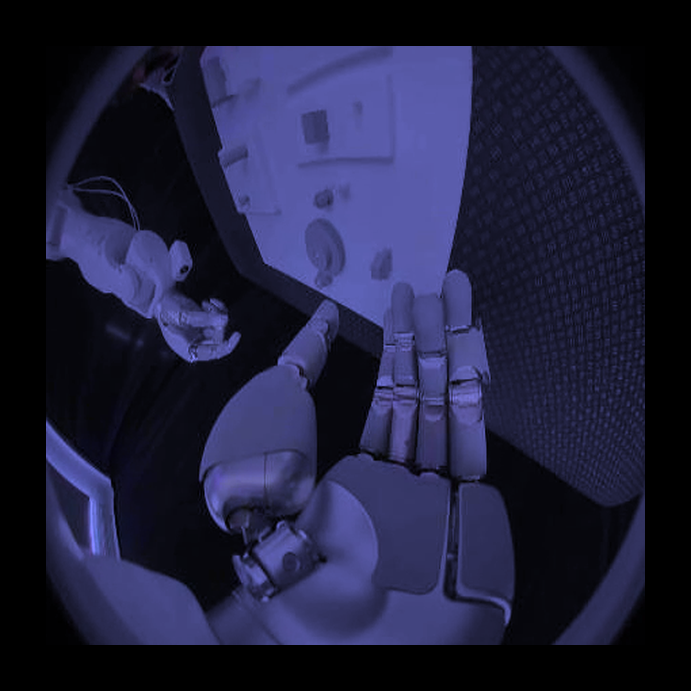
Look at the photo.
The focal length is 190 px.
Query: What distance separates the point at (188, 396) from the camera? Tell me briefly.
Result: Looks like 30.8 in.
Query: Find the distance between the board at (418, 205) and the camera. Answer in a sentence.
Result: The board at (418, 205) sits about 4.7 in away.
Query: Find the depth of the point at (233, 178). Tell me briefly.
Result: 9.0 in.
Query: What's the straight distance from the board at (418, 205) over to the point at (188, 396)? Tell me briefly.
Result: Just about 45.9 in.
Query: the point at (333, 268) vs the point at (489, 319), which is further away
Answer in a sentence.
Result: That would be the point at (333, 268).
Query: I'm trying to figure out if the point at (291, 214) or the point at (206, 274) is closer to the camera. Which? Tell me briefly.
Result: Should be the point at (291, 214).
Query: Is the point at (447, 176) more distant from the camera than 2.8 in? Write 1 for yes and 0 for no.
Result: 1
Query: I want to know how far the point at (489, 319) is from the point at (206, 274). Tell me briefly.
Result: 50.1 in or so.
